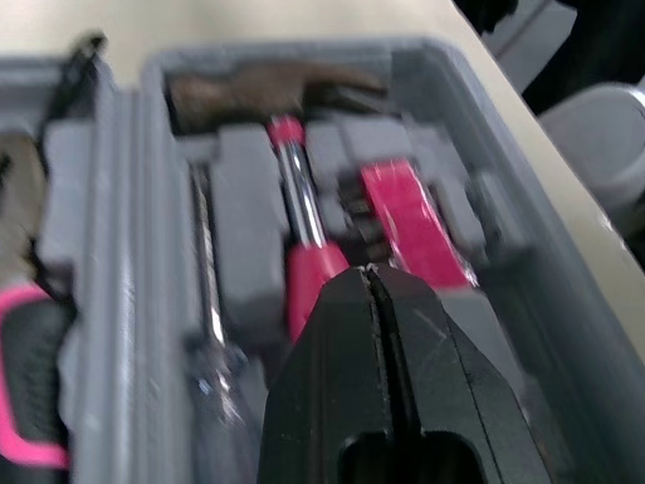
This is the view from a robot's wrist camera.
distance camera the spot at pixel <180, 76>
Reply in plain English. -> The depth of the spot at pixel <180, 76> is 16.5 centimetres.
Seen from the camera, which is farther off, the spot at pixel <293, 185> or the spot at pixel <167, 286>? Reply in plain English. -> Comparing the spot at pixel <293, 185> with the spot at pixel <167, 286>, the object at greater depth is the spot at pixel <293, 185>.
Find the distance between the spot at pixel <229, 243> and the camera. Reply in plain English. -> The spot at pixel <229, 243> appears at a camera distance of 13.3 centimetres.
